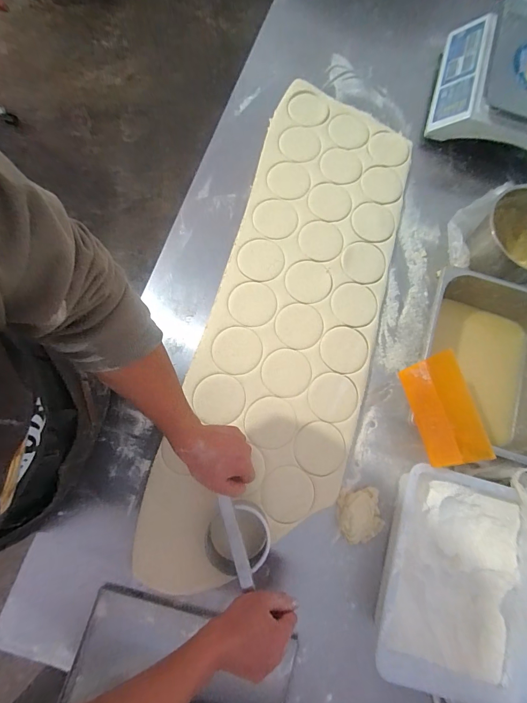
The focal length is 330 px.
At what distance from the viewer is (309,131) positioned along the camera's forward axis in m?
0.78

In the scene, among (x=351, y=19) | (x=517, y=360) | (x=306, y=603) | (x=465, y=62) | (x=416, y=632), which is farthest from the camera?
(x=351, y=19)

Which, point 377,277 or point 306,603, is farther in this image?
point 377,277

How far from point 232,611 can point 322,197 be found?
2.585 ft

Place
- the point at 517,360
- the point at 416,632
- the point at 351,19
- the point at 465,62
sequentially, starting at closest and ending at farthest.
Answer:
the point at 416,632
the point at 517,360
the point at 465,62
the point at 351,19

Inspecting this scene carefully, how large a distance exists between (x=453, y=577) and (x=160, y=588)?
49.9 cm

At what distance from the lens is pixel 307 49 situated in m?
0.85

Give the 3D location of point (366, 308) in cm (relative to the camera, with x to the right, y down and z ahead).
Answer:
(22.0, -9.0, 68.2)

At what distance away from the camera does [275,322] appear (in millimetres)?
677

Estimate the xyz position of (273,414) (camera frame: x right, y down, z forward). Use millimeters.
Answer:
(21, 121, 632)

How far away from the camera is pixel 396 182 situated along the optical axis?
0.76 metres

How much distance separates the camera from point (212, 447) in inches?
19.88

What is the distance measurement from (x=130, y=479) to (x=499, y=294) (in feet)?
2.58

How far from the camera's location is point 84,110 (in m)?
1.89

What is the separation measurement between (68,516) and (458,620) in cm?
70.3

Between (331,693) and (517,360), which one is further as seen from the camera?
(517,360)

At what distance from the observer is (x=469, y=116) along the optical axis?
705 millimetres

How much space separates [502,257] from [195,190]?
0.68 m

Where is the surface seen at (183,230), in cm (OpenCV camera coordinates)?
(-17.2, -26.5, 74.9)

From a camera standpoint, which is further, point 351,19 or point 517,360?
point 351,19

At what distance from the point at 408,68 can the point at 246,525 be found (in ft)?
3.73

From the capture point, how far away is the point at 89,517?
0.61 m

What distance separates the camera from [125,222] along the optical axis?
5.648ft
